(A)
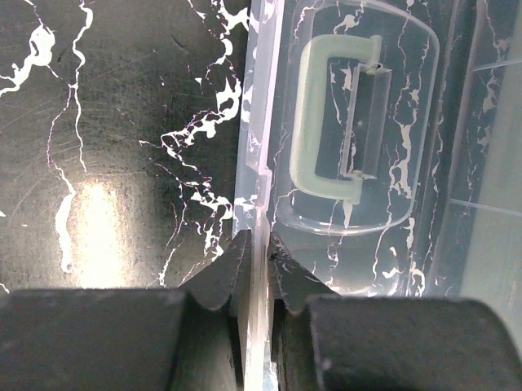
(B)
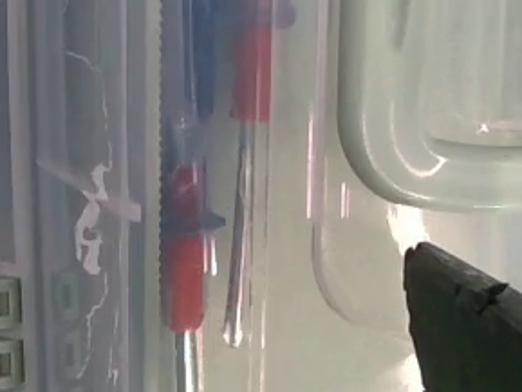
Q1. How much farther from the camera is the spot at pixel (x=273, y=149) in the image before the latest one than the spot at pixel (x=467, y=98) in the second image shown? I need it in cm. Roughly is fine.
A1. 8cm.

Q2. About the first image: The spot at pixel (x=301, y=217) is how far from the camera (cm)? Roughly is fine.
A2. ~24cm.

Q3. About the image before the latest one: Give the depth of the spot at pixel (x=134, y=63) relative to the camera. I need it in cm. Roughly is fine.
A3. ~19cm.

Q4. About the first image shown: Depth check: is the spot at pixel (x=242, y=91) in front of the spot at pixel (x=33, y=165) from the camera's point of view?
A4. No.

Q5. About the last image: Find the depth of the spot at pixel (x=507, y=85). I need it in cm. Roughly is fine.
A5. ~15cm.

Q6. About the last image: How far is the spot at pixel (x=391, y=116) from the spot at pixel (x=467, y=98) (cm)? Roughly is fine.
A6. ~2cm.

